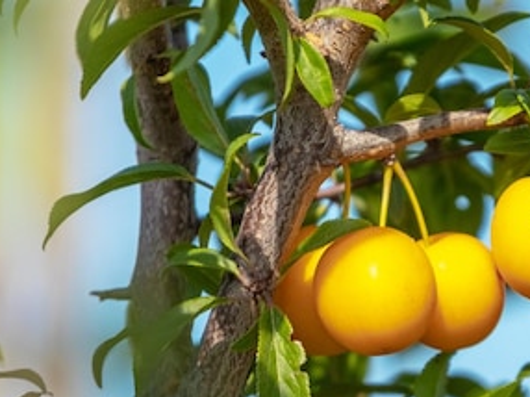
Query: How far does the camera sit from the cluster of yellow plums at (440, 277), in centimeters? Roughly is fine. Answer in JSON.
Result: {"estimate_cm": 51}
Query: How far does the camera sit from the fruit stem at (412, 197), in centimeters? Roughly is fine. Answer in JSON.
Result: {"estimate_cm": 52}
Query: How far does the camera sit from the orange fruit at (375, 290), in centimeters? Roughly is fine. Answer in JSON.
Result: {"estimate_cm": 48}
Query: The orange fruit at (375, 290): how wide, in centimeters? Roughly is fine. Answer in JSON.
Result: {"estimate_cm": 3}
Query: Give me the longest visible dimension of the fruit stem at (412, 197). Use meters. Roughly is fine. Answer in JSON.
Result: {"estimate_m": 0.02}
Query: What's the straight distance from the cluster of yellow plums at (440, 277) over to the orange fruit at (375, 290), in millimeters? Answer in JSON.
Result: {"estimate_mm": 30}
